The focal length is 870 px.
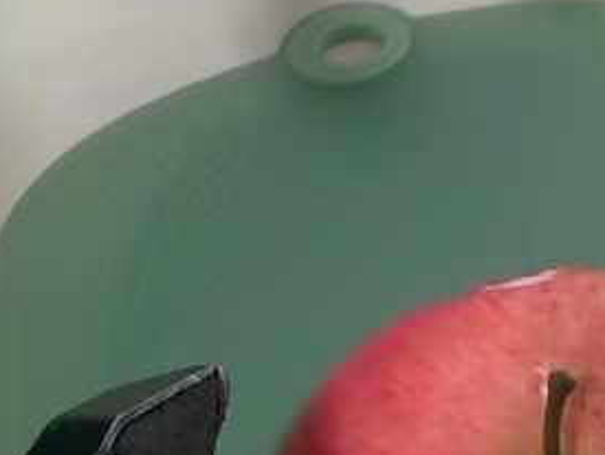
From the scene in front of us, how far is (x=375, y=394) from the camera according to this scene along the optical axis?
10.3cm

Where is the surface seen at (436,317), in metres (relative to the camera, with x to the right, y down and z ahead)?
(0.017, 0.011, 0.108)

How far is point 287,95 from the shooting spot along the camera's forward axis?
0.246m

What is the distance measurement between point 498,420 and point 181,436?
0.113ft

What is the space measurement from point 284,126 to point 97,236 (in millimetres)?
56

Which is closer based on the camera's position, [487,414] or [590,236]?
[487,414]

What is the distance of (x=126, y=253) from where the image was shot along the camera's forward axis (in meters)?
0.220

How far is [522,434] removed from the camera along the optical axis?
9.3 centimetres

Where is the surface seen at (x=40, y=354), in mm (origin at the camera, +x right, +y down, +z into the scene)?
(-59, 29, 207)

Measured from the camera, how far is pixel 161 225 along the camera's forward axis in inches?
8.81

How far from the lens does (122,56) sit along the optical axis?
273mm

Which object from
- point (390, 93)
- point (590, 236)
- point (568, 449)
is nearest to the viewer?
point (568, 449)

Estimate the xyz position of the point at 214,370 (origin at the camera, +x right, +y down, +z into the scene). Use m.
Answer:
(-0.009, 0.015, 0.094)

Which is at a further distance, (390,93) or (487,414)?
(390,93)

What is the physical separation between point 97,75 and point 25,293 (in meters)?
0.078

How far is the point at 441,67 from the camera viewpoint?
0.241 metres

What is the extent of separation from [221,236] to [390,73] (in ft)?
0.222

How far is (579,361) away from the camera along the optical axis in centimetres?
9.7

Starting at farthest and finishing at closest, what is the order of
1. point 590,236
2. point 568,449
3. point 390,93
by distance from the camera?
1. point 390,93
2. point 590,236
3. point 568,449

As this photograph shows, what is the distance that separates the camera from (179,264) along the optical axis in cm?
21.4

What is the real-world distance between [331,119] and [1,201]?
8.9 centimetres

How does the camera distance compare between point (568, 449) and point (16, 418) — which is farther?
point (16, 418)
